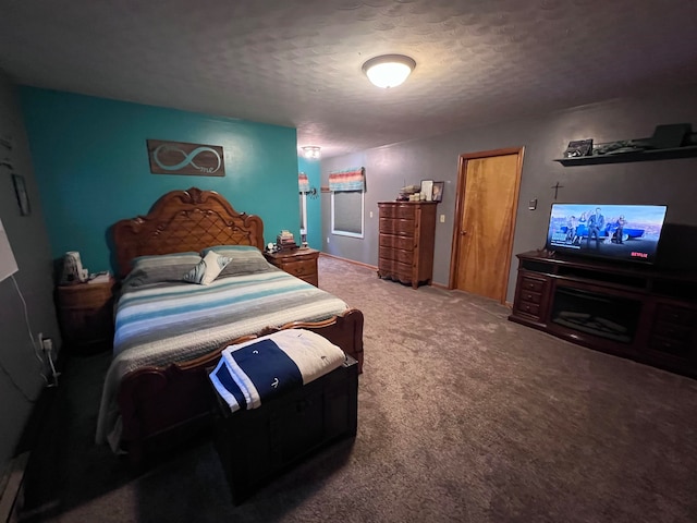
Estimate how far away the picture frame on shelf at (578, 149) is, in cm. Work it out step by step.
Edges: (564, 152), (592, 149)
Actual span ~ 28.7 cm
Apparent span = sqrt((592 - 564)**2 + (152 - 149)**2) = 28 px
Focal length ~ 290 px
Depth = focal length * actual span / apparent span = 290 * 28.7 / 28 = 297.2 cm
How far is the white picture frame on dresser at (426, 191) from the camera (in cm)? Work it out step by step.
Edges: (427, 179), (426, 201)
Actual span ~ 33.0 cm
Apparent span = sqrt((427 - 426)**2 + (201 - 179)**2) = 22 px
Depth = focal length * actual span / apparent span = 290 * 33.0 / 22 = 435.0 cm
